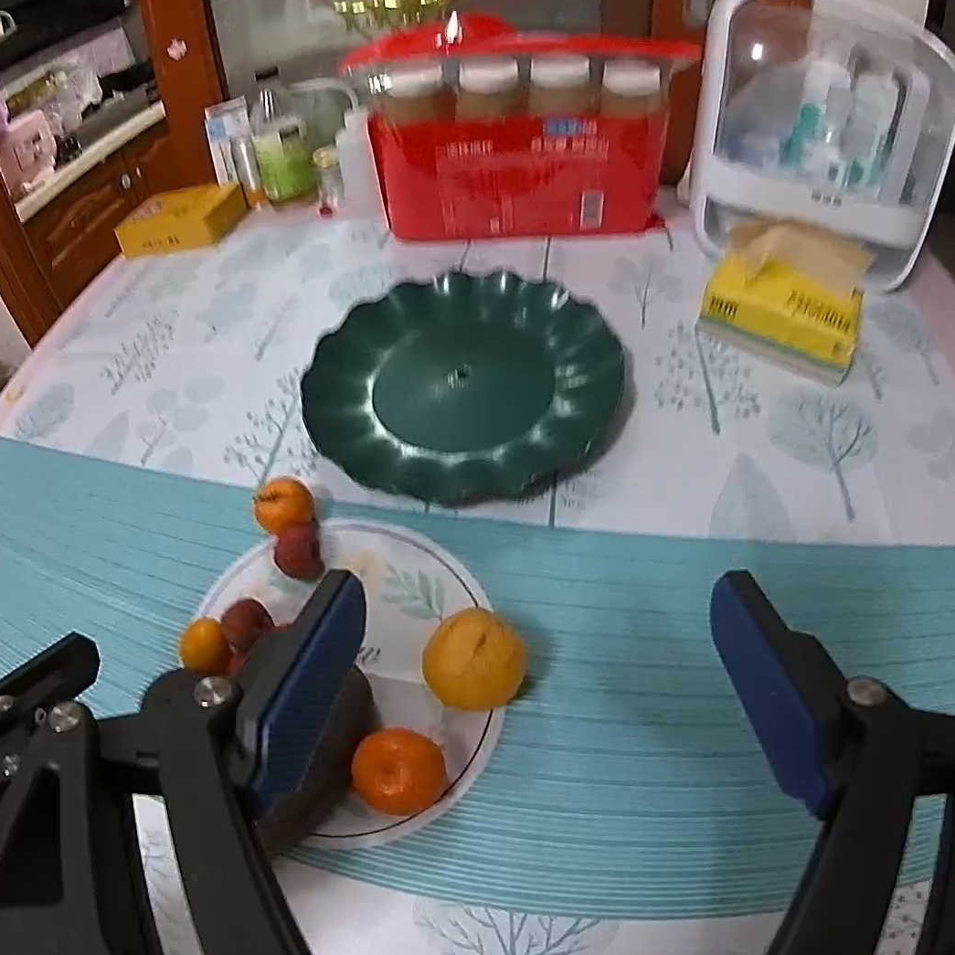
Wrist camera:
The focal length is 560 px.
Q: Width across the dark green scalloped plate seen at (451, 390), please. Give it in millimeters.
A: For the dark green scalloped plate seen at (451, 390), the width is 238 millimeters.
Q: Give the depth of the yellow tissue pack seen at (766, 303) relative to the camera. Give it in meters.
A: From the lens, the yellow tissue pack seen at (766, 303) is about 0.415 meters away.
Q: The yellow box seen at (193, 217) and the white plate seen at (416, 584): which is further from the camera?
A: Depth comparison of the yellow box seen at (193, 217) and the white plate seen at (416, 584): the farther is the yellow box.
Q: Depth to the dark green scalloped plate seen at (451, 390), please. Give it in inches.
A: The depth of the dark green scalloped plate seen at (451, 390) is 16.3 inches.
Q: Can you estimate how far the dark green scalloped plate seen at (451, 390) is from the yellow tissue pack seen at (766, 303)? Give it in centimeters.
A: The yellow tissue pack seen at (766, 303) and the dark green scalloped plate seen at (451, 390) are 25.8 centimeters apart.
